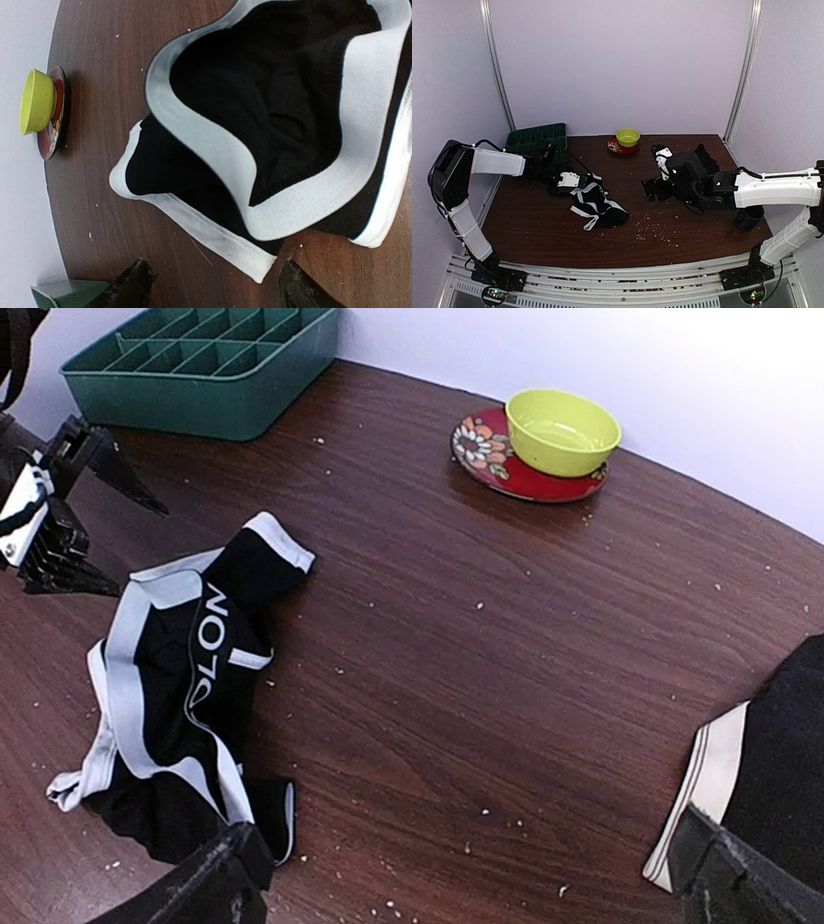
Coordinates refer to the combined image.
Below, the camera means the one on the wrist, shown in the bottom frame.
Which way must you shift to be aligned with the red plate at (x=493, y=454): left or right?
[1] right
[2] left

1

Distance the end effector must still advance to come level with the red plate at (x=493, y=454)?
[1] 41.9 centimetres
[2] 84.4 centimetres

1

